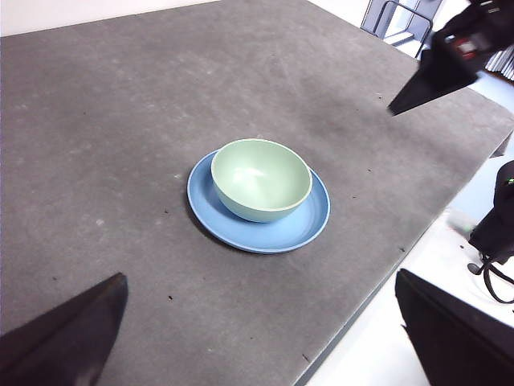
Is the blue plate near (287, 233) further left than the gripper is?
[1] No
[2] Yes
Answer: 1
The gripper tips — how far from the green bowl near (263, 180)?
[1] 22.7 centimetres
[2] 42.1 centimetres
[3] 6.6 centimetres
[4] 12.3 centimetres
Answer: 2
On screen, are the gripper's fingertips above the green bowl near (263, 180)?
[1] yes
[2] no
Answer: 2
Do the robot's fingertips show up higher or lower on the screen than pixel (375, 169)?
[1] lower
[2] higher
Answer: 1
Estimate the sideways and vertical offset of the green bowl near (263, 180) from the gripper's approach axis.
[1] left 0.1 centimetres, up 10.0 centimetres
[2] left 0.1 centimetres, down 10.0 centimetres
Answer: 2
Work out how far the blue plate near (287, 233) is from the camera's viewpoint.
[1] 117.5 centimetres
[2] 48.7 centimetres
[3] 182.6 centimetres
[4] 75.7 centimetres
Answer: 2
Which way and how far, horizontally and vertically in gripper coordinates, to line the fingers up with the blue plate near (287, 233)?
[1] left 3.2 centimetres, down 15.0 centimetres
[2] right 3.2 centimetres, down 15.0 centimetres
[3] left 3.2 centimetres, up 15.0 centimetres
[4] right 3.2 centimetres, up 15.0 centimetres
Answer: 2
